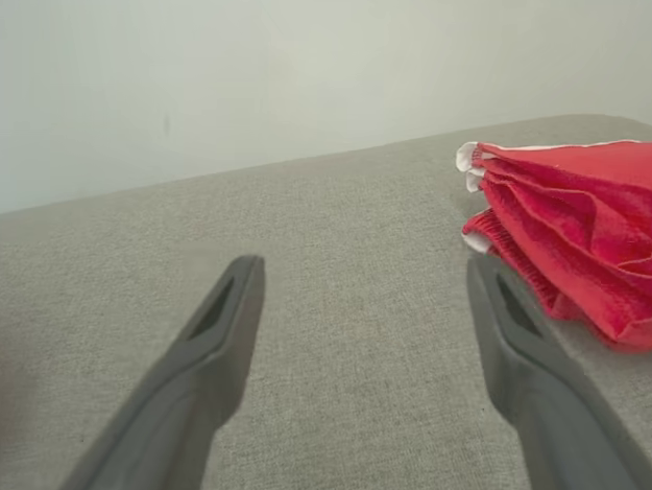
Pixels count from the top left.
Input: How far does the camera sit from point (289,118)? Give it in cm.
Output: 54.7 centimetres
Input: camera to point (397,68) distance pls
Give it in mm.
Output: 523 millimetres
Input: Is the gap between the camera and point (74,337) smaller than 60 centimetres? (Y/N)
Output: Y
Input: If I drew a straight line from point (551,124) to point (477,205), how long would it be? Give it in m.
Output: 0.173 metres
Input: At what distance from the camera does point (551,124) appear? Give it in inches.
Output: 16.7 inches
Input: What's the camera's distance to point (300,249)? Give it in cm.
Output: 29.7 centimetres
